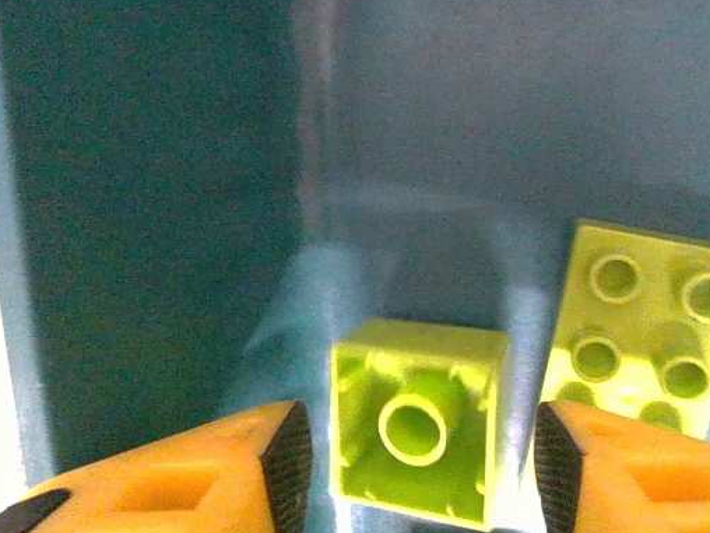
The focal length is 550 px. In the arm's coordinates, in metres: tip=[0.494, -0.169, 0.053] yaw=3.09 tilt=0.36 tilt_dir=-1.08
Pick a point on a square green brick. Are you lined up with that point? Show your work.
Square green brick: pixel (419, 420)
Spot straight below the gripper: (424, 419)
Error right in the picture ≈ -0.003 m
Error up in the picture ≈ -0.004 m
Picture right, in the arm's axes = (cos(yaw), sin(yaw)) = (cos(3.09), sin(3.09)) = (-0.999, 0.052)
Picture up, in the arm's axes = (-sin(yaw), cos(yaw)) = (-0.052, -0.999)
Move = error right · picture right + error up · picture up = -0.003 · (-0.999, 0.052) + (-0.004) · (-0.052, -0.999) = (0.003, 0.004) m
Target = tip + move = (0.494, -0.169) + (0.003, 0.004) = (0.497, -0.165) m
Distance to move = √(0.003² + 0.004²) = 0.005 m
Lined up (within 0.02 m)? 0.005 < 0.02, so yes
